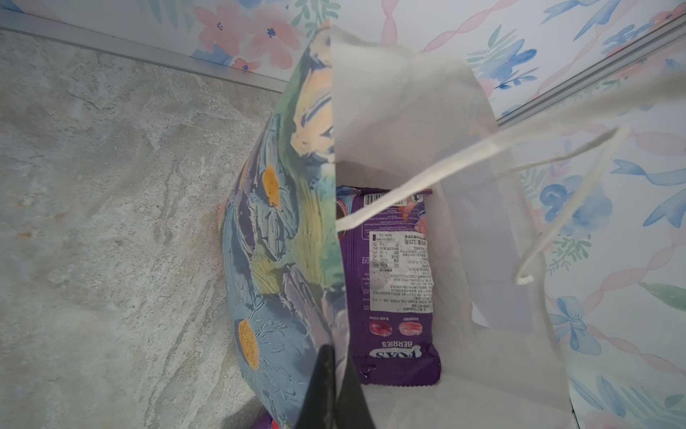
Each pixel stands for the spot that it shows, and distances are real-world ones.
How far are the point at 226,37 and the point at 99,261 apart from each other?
0.309 meters

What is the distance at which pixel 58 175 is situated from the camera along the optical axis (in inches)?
9.36

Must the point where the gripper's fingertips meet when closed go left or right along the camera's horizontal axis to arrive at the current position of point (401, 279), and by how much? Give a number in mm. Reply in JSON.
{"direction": "right", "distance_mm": 51}

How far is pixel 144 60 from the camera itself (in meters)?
0.307

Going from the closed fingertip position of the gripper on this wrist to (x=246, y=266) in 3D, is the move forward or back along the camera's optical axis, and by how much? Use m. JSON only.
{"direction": "forward", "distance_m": 0.059}

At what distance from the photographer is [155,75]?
0.306 m

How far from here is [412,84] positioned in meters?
0.142

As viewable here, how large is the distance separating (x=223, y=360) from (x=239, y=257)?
0.179 meters

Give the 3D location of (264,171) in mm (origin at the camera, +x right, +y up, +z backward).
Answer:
(-35, 21, -113)

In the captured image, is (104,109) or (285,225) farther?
(104,109)

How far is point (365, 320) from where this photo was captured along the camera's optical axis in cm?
19.3

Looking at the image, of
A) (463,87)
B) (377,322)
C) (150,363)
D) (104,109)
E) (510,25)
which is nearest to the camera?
(463,87)

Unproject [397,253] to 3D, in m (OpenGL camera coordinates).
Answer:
(0.047, -0.026, -0.190)

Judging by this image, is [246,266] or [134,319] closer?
[246,266]

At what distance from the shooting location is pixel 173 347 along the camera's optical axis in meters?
0.252

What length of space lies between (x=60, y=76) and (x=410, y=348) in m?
0.433

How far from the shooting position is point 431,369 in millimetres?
189

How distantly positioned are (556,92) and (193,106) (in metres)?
0.871

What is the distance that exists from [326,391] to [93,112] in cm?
36.5

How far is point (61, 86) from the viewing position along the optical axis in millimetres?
255

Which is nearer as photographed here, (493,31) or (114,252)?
(114,252)

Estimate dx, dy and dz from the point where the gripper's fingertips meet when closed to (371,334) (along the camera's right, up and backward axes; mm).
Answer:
(28, -36, -99)

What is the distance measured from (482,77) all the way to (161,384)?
0.750m

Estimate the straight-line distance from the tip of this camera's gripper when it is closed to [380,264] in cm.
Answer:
10.5

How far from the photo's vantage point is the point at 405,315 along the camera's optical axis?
187mm

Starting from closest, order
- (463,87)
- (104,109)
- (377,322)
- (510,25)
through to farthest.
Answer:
(463,87) < (377,322) < (104,109) < (510,25)

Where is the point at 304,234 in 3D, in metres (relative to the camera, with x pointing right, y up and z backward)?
(-0.012, -0.005, -0.089)
